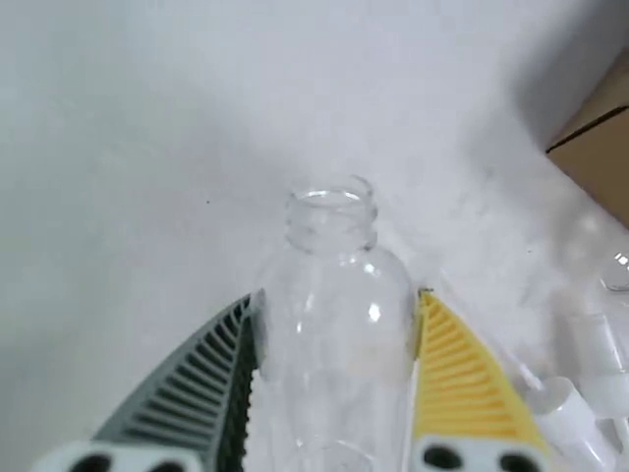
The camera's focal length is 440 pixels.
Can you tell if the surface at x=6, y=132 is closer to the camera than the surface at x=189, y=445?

Nope.

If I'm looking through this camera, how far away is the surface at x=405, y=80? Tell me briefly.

22.4 cm from the camera.

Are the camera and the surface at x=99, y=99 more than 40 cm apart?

Nope.

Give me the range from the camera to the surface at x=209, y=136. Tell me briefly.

Somewhere near 20.8 cm.

